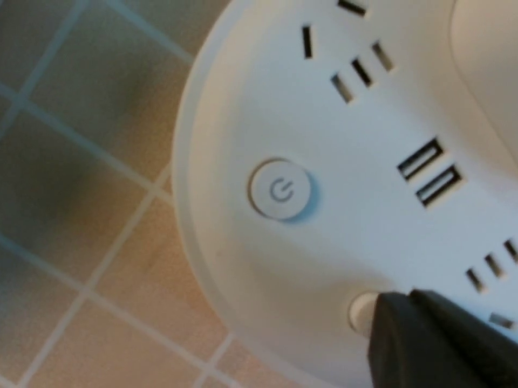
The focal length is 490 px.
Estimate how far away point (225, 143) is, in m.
0.119
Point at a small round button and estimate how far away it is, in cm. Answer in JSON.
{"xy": [361, 312], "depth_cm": 12.6}
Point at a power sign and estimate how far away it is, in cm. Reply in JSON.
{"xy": [280, 188], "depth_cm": 11.9}
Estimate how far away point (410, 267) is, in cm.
12.7
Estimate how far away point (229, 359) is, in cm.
15.9
